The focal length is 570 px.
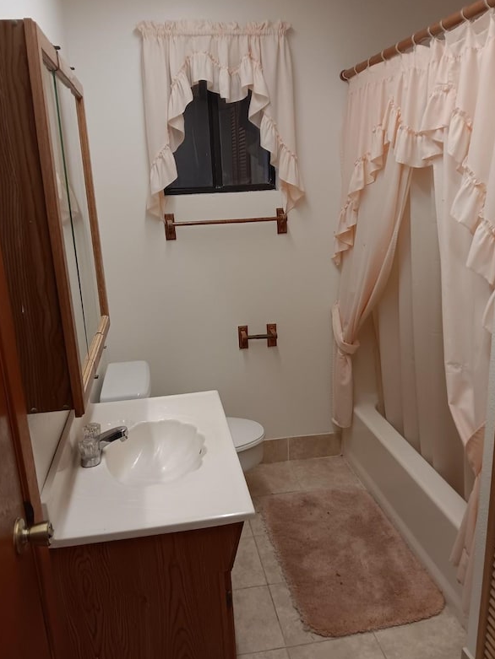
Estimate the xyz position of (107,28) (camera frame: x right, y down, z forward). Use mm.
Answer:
(-643, -1387, 2599)

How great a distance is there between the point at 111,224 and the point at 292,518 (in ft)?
5.55

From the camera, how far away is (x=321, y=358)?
319 centimetres

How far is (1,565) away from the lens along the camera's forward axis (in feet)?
2.96

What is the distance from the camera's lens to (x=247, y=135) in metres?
2.91

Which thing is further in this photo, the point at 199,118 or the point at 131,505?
the point at 199,118

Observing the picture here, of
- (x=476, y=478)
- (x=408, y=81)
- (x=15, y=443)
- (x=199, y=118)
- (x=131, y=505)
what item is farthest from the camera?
(x=199, y=118)

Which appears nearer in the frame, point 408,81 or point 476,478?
point 476,478

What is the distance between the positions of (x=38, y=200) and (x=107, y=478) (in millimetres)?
796

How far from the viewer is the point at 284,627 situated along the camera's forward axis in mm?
2097

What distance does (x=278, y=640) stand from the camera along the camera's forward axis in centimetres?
204

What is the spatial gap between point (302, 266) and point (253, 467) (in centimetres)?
111

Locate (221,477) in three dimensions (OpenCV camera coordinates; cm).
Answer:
(-7, 41, 156)

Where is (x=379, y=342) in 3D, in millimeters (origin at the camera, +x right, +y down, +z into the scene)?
(682, 65, 2924)

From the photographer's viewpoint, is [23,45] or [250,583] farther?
[250,583]

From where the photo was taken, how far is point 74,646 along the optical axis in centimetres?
142

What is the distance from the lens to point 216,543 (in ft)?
4.65

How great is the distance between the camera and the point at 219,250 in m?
2.92

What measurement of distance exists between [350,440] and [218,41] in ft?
7.16

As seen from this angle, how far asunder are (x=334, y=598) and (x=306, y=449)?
1.15 meters

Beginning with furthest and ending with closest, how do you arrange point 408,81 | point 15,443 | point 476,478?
point 408,81 > point 476,478 > point 15,443

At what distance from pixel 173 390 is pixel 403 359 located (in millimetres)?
1224

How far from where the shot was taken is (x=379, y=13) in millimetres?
2798
